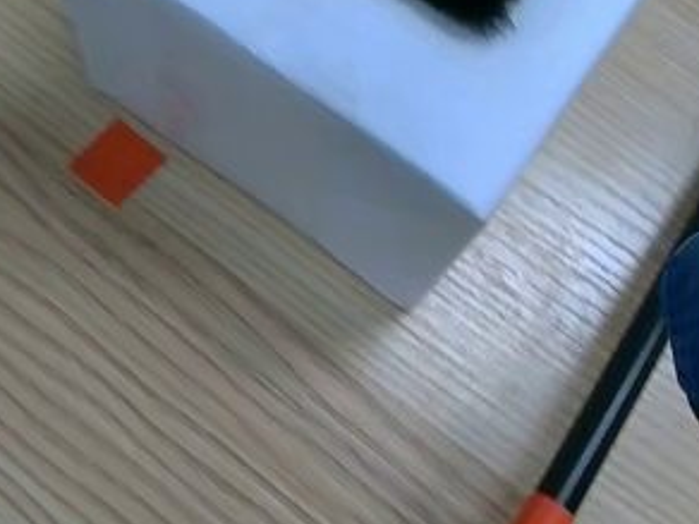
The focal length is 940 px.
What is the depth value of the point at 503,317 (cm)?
25.9
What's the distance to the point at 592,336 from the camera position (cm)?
26.0
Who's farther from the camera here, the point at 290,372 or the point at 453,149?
point at 290,372
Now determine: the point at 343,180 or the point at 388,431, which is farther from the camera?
point at 388,431
